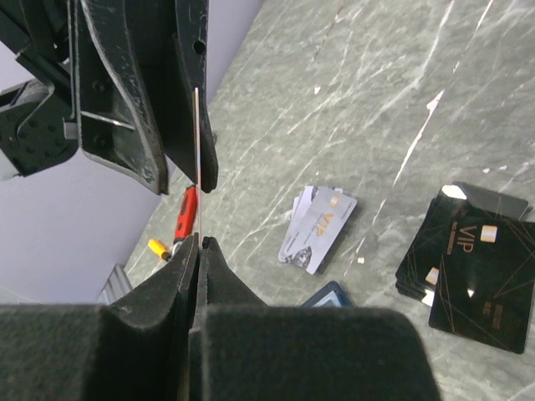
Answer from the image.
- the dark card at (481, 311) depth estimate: 24 centimetres
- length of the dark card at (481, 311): 9 centimetres
